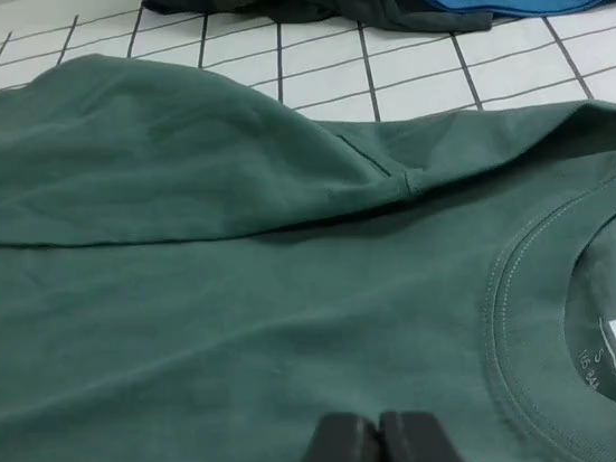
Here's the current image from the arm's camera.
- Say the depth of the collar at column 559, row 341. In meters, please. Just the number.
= 0.340
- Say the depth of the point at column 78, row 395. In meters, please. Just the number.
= 0.381
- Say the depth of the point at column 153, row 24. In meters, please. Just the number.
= 0.678
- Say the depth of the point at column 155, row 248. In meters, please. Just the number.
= 0.453
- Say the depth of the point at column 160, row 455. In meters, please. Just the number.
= 0.346
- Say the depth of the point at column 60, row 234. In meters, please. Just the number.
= 0.481
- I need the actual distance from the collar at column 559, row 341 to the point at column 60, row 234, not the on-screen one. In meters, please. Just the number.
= 0.248
